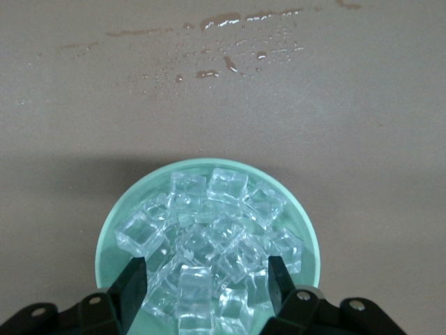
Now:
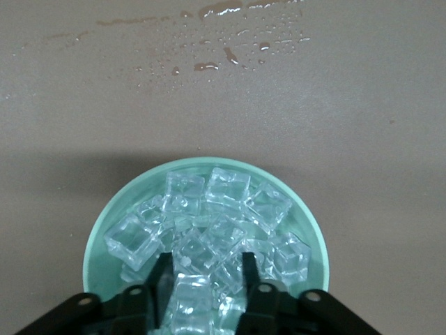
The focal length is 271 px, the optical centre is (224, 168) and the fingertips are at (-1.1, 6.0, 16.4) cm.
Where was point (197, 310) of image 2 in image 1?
[199, 298]
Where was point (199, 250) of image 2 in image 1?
[201, 244]
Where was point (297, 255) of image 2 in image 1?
[291, 248]
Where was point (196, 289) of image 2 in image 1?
[199, 279]
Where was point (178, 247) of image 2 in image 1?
[182, 241]
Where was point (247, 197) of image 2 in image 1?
[245, 195]
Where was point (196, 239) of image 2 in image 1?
[199, 233]
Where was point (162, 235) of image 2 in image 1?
[167, 230]
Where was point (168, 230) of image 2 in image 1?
[172, 226]
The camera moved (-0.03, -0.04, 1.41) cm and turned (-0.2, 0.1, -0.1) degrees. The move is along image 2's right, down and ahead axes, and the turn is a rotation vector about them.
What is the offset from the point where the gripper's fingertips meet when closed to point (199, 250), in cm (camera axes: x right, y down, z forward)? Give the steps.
In image 1: (201, 244)
Lens distortion: small
Corrected for the turn = (201, 244) rotated by (0.2, -0.1, 0.1) degrees = (200, 243)
Shift in y = 243 − 250 = -7 px, too small to triangulate
Depth ≈ 17.5 cm
Right of the camera = (x − centre x) × depth ÷ focal length = (199 − 224) × 17.5 ÷ 271 = -1.6 cm
Down from the camera = (y − centre y) × depth ÷ focal length = (250 − 168) × 17.5 ÷ 271 = 5.3 cm
Offset = (right, down, depth) − fingertips = (-1.6, 5.3, 17.5) − (-1.1, 6.0, 16.4) = (-0.5, -0.7, 1.1) cm
Is that point where the fingertips would close? maybe
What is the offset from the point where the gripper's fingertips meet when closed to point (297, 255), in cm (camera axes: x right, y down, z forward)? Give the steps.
In image 1: (291, 248)
Lens distortion: small
Corrected for the turn = (291, 248) rotated by (0.2, -0.1, 0.1) degrees = (290, 247)
Shift in y = 247 − 255 = -8 px, too small to triangulate
Depth ≈ 16.8 cm
Right of the camera = (x − centre x) × depth ÷ focal length = (297 − 224) × 16.8 ÷ 271 = 4.5 cm
Down from the camera = (y − centre y) × depth ÷ focal length = (255 − 168) × 16.8 ÷ 271 = 5.4 cm
Offset = (right, down, depth) − fingertips = (4.5, 5.4, 16.8) − (-1.1, 6.0, 16.4) = (5.6, -0.6, 0.4) cm
Is that point where the fingertips would close? no
